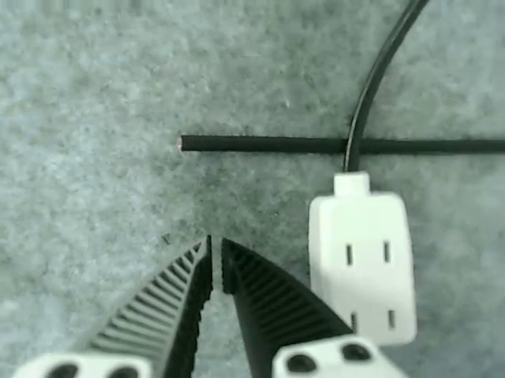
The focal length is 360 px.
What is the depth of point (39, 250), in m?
0.128
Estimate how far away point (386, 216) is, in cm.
11.2
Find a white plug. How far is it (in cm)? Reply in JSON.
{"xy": [360, 246], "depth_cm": 11.1}
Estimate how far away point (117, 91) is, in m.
0.122
